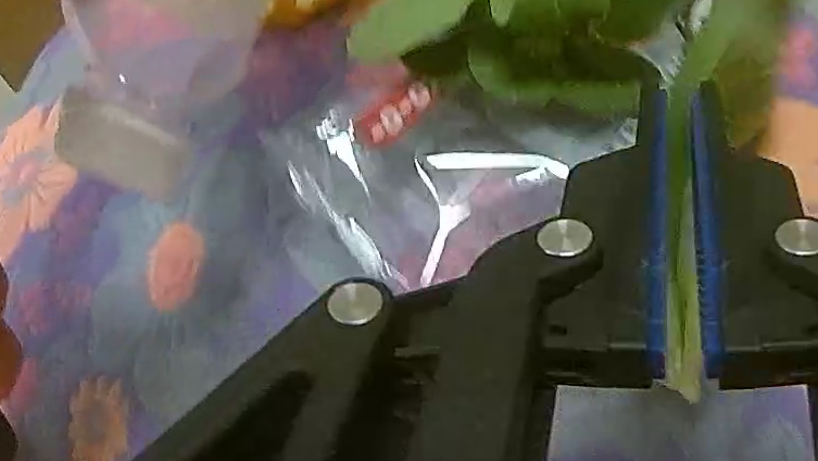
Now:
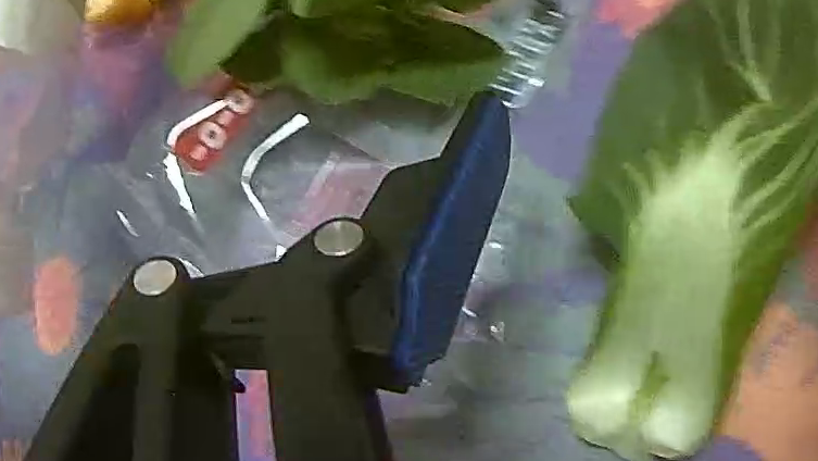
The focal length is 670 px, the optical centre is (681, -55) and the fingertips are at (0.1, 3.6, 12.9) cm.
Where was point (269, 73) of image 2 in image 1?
[455, 71]
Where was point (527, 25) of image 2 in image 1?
[678, 59]
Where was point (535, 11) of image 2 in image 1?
[683, 49]
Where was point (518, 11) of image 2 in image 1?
[671, 47]
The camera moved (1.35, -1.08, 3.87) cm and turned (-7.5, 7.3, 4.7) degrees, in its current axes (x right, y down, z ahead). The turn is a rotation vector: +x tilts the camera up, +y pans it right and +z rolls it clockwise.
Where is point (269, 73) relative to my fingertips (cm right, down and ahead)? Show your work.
In image 1: (455, 71)
Lens distortion: too large to triangulate
Depth by eye ≈ 15.6 cm
Right of the camera ≈ -11.3 cm
Down from the camera ≈ 3.5 cm
Offset = (right, down, depth) - fingertips = (-11.3, 3.5, 15.6) - (0.1, 3.6, 12.9) = (-11.4, -0.1, 2.7) cm
Between the fingers? no
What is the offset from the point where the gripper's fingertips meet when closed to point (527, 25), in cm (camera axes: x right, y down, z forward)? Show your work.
In image 1: (678, 59)
Lens distortion: small
Without the rotation = (678, 59) rotated by (7.5, -7.3, -4.7) degrees = (598, -26)
Disparity in x = 598 - 527 = 71 px
Pixels from centre = 598 - 681 = -83 px
Depth = (focal length × move right - pixels from centre × move ahead) / disparity = (670 × 1.35 - (-83) × 3.87) / 71 = (904.5 - (-321.21)) / 71 = 1225.71 / 71 = 17.3 cm
Right of the camera = (x - centre x) × depth / focal length = (527 - 681) × 17.3 / 670 = -4.0 cm
Down from the camera = (y - centre y) × depth / focal length = (25 - (-55)) × 17.3 / 670 = 2.1 cm
Offset = (right, down, depth) - fingertips = (-4.0, 2.1, 17.3) - (0.1, 3.6, 12.9) = (-4.1, -1.5, 4.4) cm
Between the fingers? no
